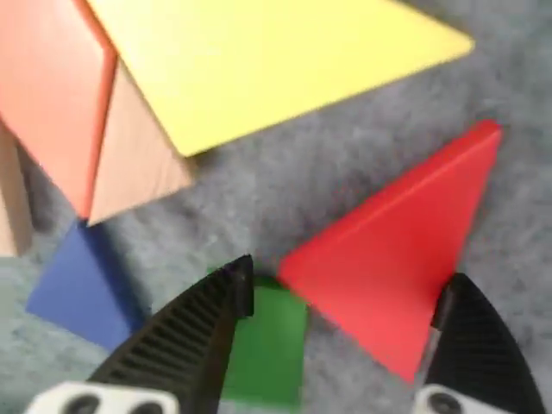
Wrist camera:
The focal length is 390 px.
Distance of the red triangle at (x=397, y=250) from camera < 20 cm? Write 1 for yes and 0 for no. 1
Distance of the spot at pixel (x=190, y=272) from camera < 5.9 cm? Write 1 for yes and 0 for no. 0
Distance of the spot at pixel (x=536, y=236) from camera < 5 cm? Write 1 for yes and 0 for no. 0
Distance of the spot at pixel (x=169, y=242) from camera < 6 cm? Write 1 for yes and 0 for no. 0
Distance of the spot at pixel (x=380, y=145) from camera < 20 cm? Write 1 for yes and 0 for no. 1
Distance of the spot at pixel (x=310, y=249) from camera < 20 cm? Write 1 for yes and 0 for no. 1
